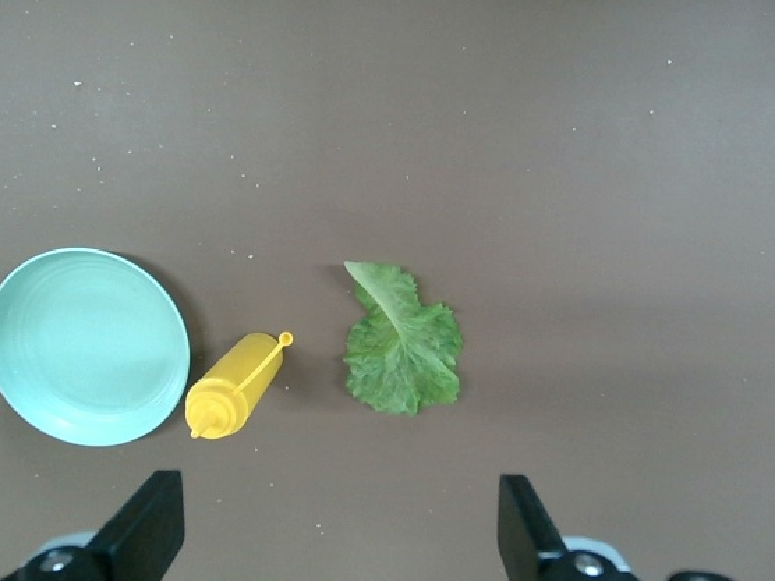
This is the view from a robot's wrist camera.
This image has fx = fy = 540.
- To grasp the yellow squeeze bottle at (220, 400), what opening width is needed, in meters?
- 0.046 meters.
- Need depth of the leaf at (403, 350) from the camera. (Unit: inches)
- 20.6 inches.
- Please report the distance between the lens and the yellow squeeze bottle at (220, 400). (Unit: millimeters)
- 389 millimeters.
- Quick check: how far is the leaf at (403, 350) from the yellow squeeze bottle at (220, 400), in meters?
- 0.192 meters.
